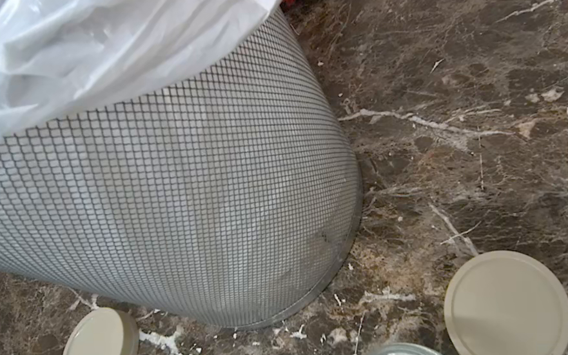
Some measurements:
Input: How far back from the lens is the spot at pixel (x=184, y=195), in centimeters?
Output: 23.4
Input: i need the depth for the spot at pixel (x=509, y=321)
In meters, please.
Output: 0.269
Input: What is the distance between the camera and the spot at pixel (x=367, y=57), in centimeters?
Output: 46.3
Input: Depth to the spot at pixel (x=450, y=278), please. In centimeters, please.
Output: 31.6
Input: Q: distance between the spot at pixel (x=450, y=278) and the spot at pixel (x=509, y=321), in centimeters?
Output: 5.4
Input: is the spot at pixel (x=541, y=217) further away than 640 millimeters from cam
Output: no
